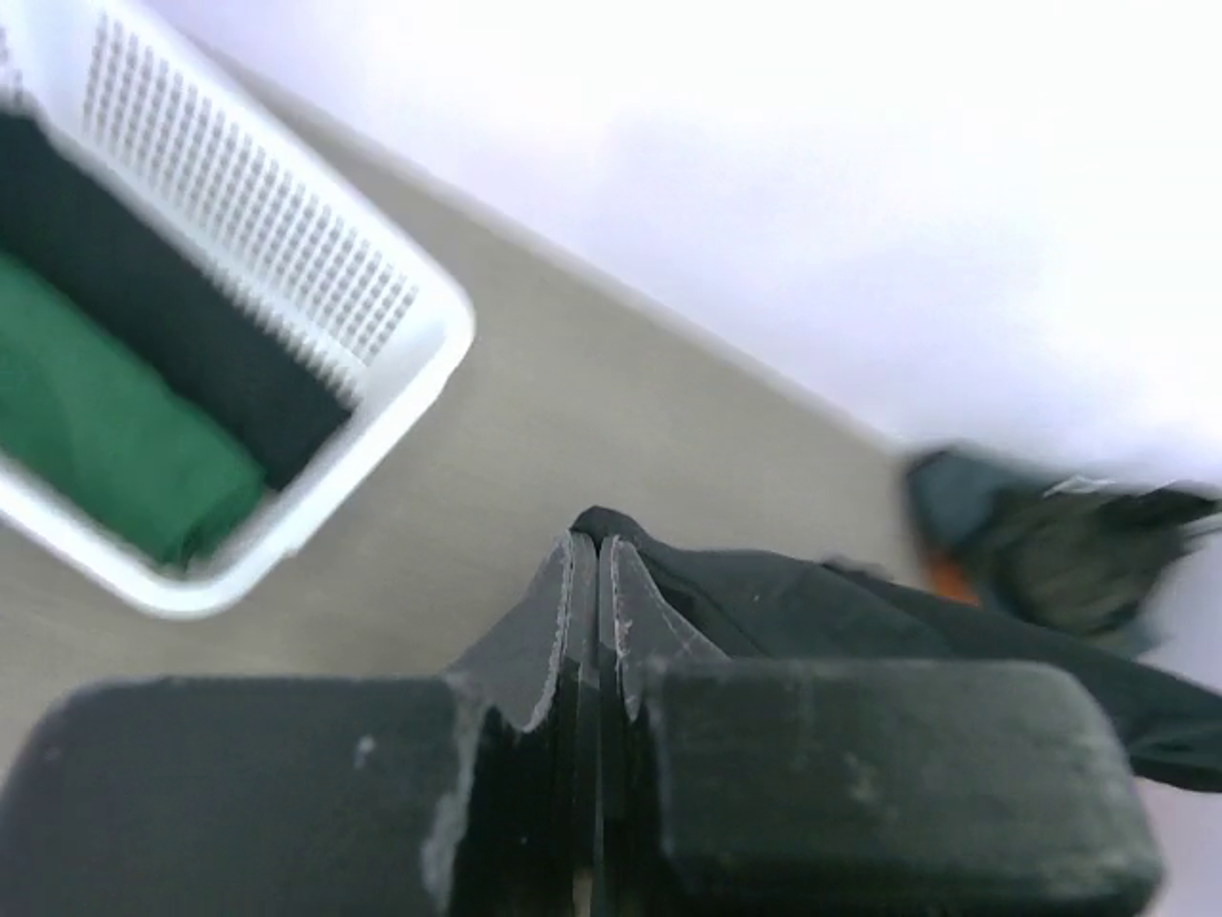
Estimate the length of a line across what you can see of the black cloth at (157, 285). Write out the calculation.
True span ≈ 6.1 cm
Endpoints: (113, 335), (182, 258)
Apparent span = √((182 - 113)² + (335 - 258)²) = 103 px
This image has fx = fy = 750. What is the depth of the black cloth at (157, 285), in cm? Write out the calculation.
Distance = focal length · true span / apparent span = 750 · 6.1 / 103 = 44.4 cm
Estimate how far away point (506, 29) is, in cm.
52.2
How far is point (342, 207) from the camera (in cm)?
47.5
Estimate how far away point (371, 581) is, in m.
0.51
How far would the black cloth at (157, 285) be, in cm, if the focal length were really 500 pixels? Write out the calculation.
Distance = focal length · true span / apparent span = 500 · 6.1 / 103 = 29.6 cm
